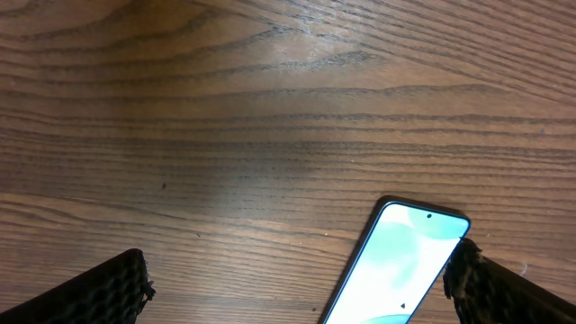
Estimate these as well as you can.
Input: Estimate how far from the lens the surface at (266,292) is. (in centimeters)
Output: 22.7
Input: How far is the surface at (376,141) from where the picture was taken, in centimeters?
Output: 18.7
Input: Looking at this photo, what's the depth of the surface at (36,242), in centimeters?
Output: 18.4
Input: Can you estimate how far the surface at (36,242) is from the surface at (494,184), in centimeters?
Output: 31.5
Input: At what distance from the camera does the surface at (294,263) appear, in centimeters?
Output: 21.9
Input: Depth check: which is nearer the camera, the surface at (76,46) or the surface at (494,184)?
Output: surface at (76,46)
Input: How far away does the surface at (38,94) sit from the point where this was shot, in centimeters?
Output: 15.0
